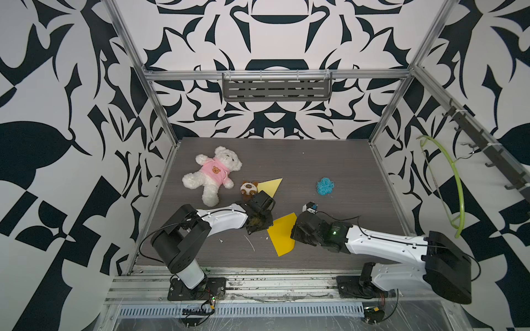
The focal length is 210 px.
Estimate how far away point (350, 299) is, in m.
0.732
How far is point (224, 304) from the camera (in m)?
0.721
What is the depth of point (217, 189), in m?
0.972
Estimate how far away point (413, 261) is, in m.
0.454
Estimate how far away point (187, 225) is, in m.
0.509
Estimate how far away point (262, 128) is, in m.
1.205
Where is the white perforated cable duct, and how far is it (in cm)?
(262, 309), 71.7 cm
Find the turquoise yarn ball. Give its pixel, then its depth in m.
(324, 187), 0.999 m
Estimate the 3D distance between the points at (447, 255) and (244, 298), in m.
0.613
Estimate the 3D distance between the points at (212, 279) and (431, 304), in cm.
77.7
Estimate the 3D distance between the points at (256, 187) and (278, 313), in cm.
49.5
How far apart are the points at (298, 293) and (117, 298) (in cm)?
63.9
